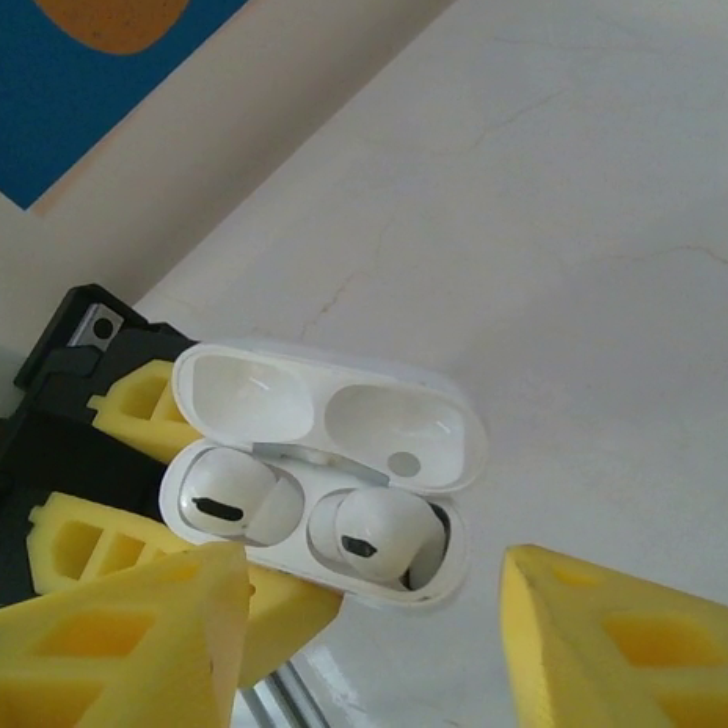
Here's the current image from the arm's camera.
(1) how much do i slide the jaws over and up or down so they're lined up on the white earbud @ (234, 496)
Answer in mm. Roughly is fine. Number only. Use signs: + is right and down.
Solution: [-24, -2]
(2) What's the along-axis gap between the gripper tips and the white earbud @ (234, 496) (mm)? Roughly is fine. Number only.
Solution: 15
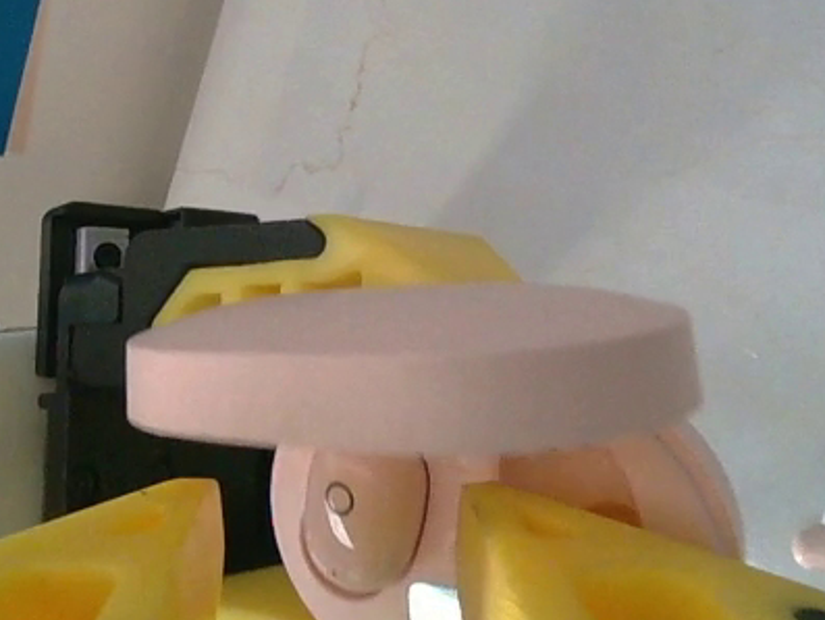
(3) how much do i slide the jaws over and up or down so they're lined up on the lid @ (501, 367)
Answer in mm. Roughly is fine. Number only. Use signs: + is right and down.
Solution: [12, -36]
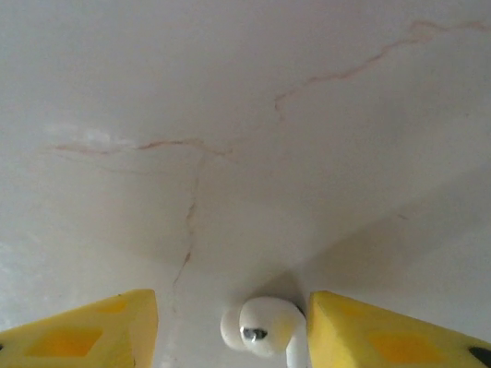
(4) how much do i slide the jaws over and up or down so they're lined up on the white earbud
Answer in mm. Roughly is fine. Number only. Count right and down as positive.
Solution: [10, 9]
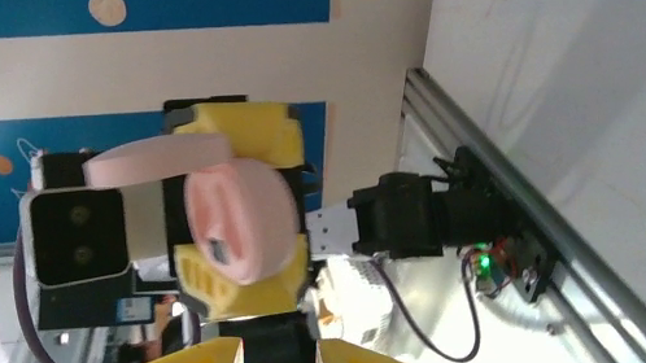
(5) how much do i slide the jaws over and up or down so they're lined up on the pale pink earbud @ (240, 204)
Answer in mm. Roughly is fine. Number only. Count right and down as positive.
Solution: [-11, 0]
